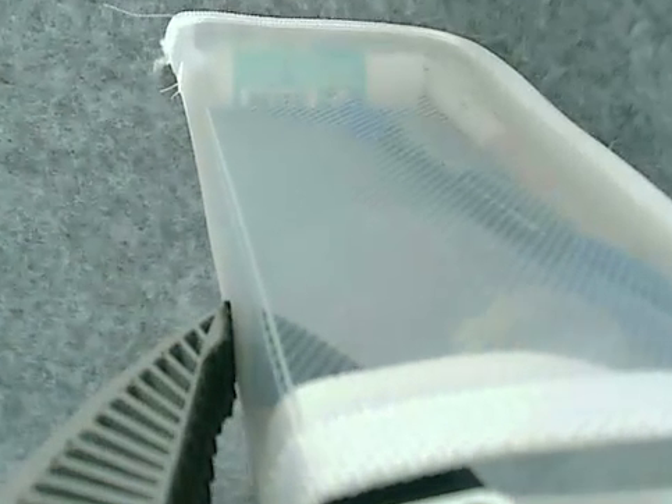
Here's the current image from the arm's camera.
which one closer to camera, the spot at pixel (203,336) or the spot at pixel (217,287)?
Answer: spot at pixel (203,336)
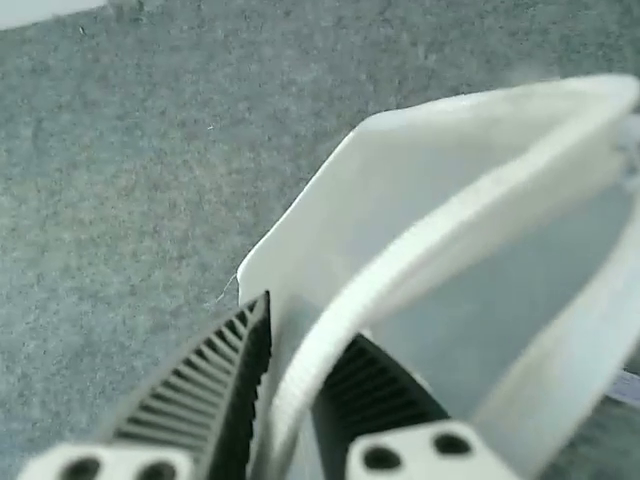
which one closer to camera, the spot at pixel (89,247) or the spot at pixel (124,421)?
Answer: spot at pixel (124,421)
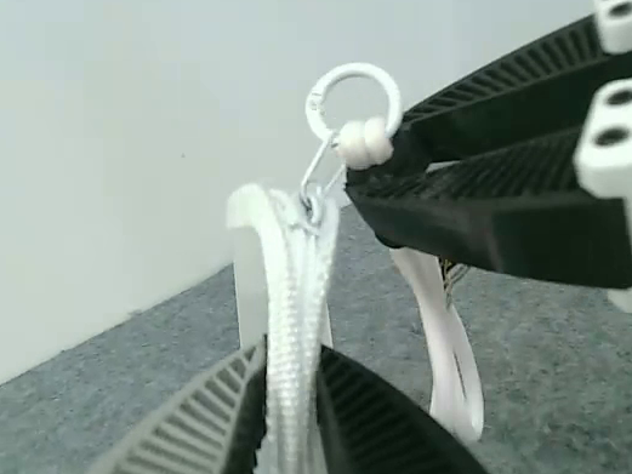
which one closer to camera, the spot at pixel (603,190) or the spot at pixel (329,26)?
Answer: spot at pixel (603,190)
